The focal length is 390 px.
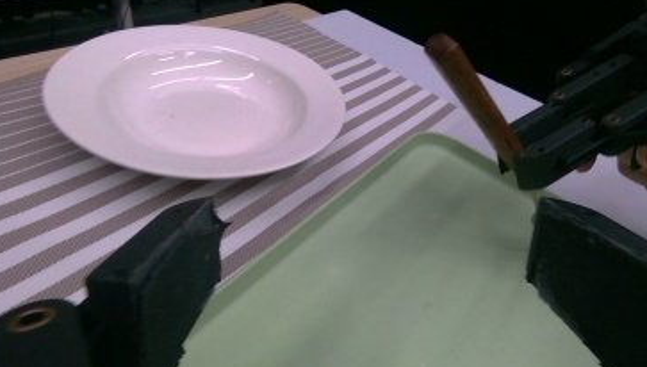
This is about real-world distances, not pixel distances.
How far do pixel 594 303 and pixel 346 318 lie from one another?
160mm

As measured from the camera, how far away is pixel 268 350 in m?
0.195

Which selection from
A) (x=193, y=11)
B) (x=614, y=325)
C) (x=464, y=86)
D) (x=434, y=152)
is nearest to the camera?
(x=614, y=325)

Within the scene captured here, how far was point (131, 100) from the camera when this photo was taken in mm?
309

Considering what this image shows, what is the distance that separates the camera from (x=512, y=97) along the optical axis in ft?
1.545

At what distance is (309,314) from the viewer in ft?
0.700

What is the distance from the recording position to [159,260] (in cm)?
6.8

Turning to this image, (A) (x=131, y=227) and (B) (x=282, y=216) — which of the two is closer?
(A) (x=131, y=227)

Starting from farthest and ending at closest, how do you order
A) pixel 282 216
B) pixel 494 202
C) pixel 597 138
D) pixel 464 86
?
pixel 494 202 > pixel 282 216 > pixel 597 138 > pixel 464 86

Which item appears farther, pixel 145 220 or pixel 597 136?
pixel 145 220

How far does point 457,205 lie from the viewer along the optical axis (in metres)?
0.301

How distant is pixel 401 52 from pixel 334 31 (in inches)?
3.79

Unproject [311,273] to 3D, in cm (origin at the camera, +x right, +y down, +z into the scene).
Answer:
(-0.7, 5.4, 23.3)

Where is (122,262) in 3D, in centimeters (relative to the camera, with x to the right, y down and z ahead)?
(-3.4, 1.3, 6.6)

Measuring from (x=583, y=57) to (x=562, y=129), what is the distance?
6.5cm

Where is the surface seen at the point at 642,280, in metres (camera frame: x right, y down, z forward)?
(0.052, 0.016, 0.060)

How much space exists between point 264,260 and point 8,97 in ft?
0.814

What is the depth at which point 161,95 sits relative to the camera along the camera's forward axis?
329mm

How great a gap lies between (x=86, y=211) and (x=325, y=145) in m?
0.156

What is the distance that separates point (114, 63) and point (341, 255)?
0.239 m

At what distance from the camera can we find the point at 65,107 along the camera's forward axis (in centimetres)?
25.8

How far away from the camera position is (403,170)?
1.054 feet

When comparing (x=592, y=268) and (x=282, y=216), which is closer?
(x=592, y=268)
